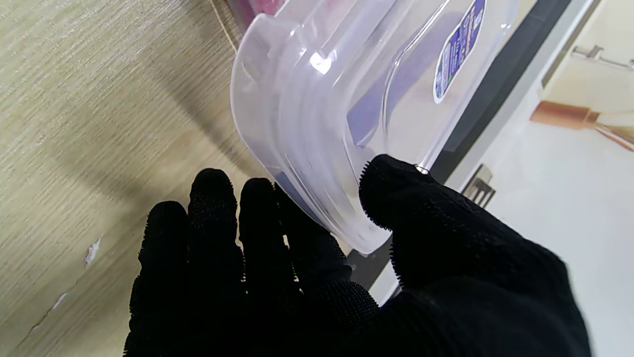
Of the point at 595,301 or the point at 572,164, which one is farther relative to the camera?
the point at 572,164

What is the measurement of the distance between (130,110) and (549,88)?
693 millimetres

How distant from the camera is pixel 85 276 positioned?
14.7cm

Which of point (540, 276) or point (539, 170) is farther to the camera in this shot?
point (539, 170)

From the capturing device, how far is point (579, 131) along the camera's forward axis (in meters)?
0.455

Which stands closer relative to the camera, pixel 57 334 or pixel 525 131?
pixel 57 334

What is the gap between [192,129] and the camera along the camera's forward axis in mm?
150

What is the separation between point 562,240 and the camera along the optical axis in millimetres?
380

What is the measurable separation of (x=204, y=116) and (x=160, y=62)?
35 mm

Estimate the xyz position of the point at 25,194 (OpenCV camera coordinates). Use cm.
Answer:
(-11.7, 0.6, 11.1)

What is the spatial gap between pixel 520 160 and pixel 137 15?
56.1 cm

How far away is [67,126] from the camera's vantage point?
0.110m

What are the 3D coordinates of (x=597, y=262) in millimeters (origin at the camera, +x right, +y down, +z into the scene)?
(387, 109, 353)

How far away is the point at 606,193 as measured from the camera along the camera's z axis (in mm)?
393

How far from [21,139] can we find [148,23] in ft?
0.220

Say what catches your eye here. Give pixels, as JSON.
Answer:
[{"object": "oval blue label", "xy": [457, 50]}]

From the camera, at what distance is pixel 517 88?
1.740 ft

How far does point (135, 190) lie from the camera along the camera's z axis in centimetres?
14.4
